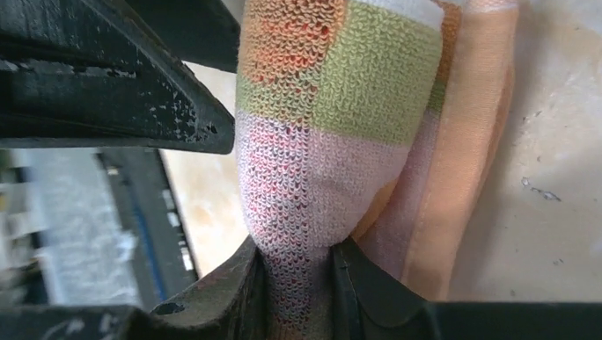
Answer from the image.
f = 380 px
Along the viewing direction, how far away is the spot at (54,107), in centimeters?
11.6 cm
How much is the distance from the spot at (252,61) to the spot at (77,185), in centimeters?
43.6 cm
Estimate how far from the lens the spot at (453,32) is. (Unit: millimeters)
102 mm
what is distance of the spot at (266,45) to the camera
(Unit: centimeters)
9.6 cm
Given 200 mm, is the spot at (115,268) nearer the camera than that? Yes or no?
no
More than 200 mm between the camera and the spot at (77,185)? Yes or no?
yes
